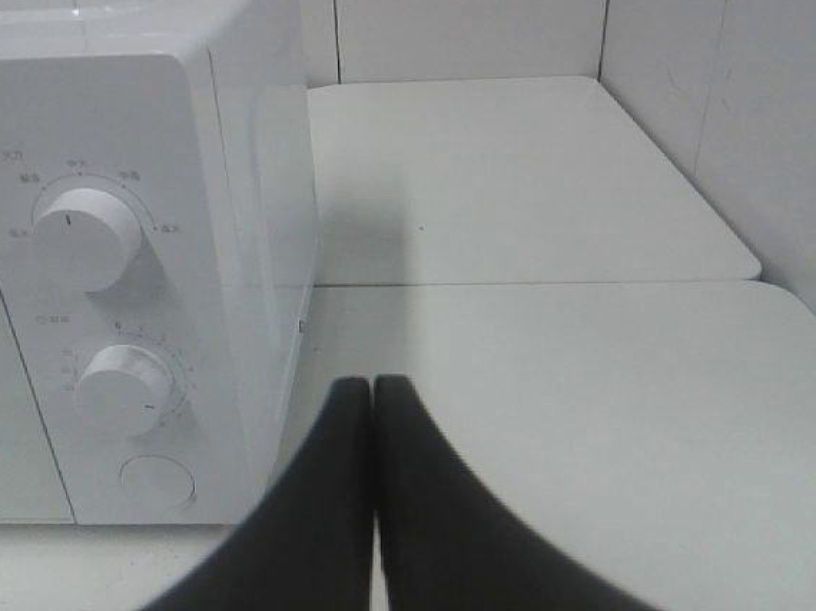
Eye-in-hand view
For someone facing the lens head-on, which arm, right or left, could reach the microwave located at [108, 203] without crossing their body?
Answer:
right
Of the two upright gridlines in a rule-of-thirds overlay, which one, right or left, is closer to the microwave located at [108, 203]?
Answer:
left
